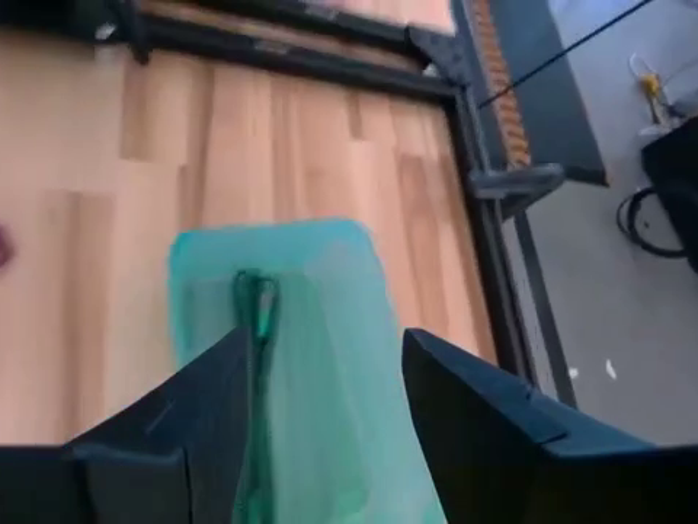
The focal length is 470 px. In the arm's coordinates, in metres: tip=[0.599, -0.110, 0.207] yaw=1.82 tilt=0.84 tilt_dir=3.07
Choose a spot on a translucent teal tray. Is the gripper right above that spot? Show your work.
Translucent teal tray: at (327, 315)
Going straight down, the gripper lands at: (196, 428)
Gap right in the picture: about 0.087 m
Gap up in the picture: about 0.080 m
Picture right, in the arm's axes = (cos(yaw), sin(yaw)) = (cos(1.82), sin(1.82)) = (-0.247, 0.969)
Picture up, in the arm's axes = (-sin(yaw), cos(yaw)) = (-0.969, -0.247)
Move = gap right * picture right + gap up * picture up = 0.087 * (-0.247, 0.969) + 0.080 * (-0.969, -0.247) = (-0.099, 0.065) m
Target = tip + move = (0.599, -0.110) + (-0.099, 0.065) = (0.500, -0.045) m
Distance to move = sqrt((-0.099)^2 + 0.065^2) = 0.118 m
Lined up (within 0.02 m)? 0.118 >= 0.02, so no
